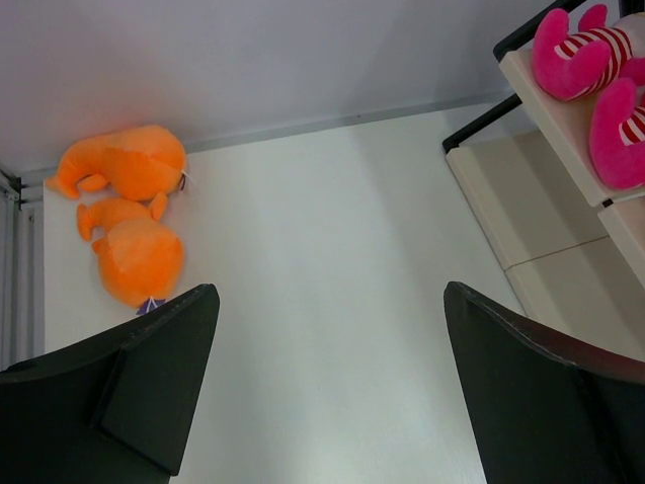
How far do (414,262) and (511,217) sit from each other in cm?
18.3

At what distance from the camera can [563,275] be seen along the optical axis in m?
0.610

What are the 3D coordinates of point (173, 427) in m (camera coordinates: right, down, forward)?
(-0.041, 0.052, 0.109)

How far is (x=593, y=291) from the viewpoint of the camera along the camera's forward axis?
1.978 feet

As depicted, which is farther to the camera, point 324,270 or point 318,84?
point 318,84

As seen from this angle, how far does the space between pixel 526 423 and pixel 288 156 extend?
0.654 m

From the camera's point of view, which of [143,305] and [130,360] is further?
[143,305]

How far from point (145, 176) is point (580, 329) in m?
0.683

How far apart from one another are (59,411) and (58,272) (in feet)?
2.065

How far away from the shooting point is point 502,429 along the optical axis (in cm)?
9.8

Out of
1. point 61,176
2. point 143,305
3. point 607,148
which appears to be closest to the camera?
point 607,148

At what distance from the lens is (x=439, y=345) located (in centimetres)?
57.9

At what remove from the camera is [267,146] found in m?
0.709

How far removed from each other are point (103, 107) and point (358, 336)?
1.675 feet

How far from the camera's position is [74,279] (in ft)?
1.918

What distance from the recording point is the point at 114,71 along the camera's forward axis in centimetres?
54.3

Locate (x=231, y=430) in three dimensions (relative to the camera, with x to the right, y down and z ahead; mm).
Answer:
(-119, 247, 516)

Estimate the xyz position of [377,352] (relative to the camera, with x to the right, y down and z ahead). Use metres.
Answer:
(0.079, 0.160, 0.569)

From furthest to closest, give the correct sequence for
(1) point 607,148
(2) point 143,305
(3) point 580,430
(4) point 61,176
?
(4) point 61,176 > (2) point 143,305 > (1) point 607,148 > (3) point 580,430

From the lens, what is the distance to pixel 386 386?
0.551 m

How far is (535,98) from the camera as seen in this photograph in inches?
19.00

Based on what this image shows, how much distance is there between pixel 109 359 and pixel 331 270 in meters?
0.541

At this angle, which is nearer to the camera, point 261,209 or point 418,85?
point 261,209
